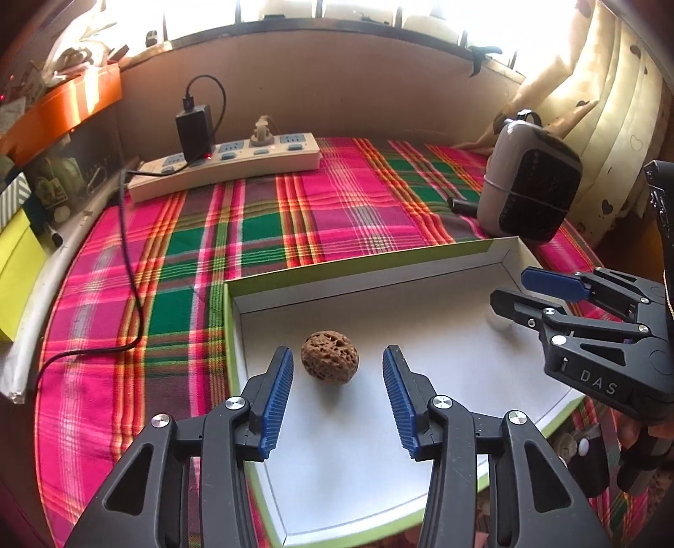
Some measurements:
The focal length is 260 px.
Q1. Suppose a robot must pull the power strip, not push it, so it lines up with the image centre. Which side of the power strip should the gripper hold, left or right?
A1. Right

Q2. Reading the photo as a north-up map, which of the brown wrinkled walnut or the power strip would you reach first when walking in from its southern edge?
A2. The brown wrinkled walnut

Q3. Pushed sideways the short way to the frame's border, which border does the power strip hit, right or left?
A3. Left

